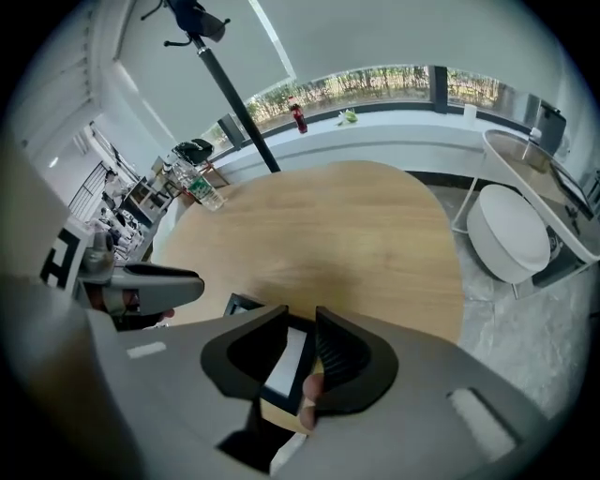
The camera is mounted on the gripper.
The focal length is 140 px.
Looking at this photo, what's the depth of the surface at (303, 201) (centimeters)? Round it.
27
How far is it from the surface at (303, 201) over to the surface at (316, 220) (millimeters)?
63
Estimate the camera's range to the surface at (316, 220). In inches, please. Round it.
9
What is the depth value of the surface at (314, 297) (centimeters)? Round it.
16
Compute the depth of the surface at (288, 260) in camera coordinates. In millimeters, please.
207
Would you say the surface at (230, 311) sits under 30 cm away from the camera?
yes
